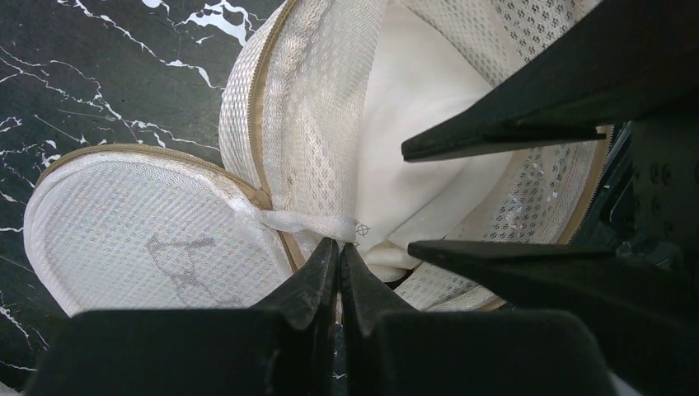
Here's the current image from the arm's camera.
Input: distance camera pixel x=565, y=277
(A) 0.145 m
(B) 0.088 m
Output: (B)
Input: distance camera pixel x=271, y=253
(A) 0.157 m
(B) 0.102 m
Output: (A)
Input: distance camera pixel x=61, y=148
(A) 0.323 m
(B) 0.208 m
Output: (B)
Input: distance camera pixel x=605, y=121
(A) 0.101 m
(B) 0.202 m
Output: (A)
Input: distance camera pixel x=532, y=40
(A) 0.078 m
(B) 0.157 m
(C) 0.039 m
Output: (B)
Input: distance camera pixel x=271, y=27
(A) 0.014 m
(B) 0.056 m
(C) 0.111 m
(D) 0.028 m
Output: (C)
